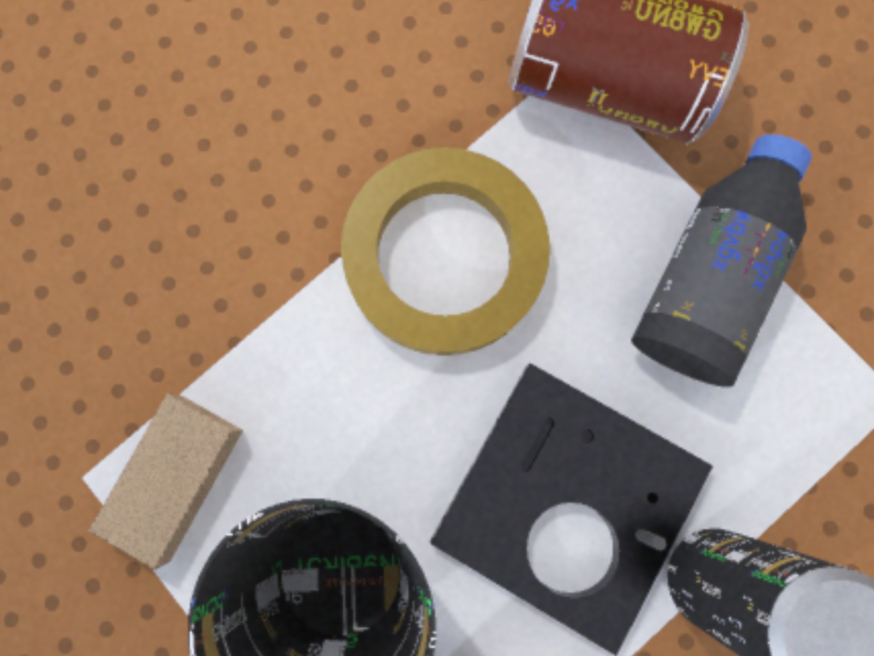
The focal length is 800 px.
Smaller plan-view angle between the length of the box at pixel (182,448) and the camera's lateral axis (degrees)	62 deg
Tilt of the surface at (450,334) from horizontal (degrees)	0 deg
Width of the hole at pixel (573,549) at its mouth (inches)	1.9 inches
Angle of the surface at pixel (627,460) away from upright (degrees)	90 deg
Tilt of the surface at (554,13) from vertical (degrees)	74 deg
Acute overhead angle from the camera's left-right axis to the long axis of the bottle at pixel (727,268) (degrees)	62 deg
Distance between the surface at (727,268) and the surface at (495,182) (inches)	5.1 inches
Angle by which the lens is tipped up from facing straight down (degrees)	7 deg
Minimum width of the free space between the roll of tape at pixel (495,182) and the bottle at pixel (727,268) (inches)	2.1 inches
